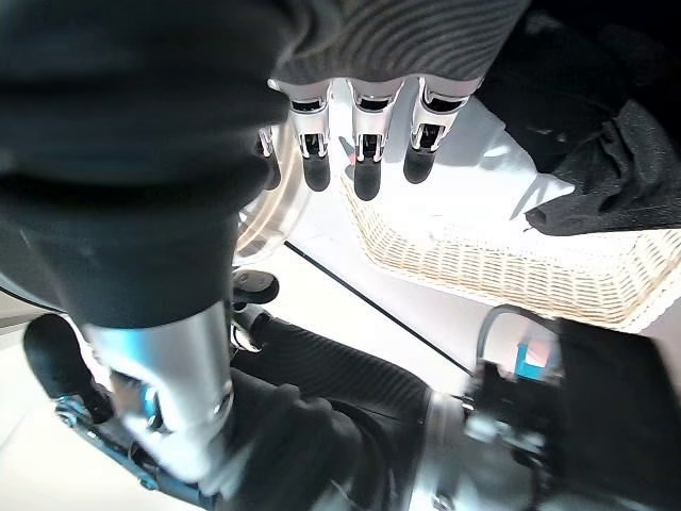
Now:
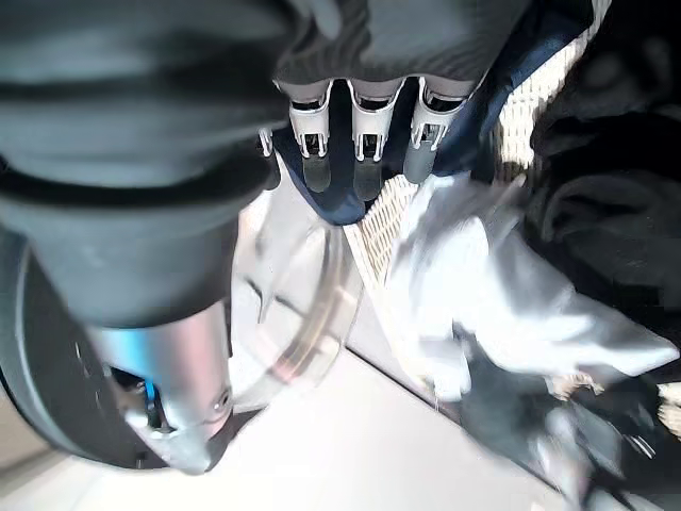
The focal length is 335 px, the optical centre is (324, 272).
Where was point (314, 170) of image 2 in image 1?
on the gripper
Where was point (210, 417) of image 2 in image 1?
on the gripper
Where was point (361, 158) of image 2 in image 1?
on the gripper
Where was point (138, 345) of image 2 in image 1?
on the gripper
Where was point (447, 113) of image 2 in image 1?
on the gripper
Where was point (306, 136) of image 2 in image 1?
on the gripper
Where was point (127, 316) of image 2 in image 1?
on the gripper
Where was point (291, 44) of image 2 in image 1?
on the gripper
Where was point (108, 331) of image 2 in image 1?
on the gripper
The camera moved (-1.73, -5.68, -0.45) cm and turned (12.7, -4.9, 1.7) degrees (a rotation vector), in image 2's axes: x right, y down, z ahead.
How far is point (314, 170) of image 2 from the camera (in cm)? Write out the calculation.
In image 1: it moves with the camera, so can't triangulate
Depth ≈ 14.7 cm
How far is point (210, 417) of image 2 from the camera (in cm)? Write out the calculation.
In image 1: it moves with the camera, so can't triangulate
Depth ≈ 10.5 cm
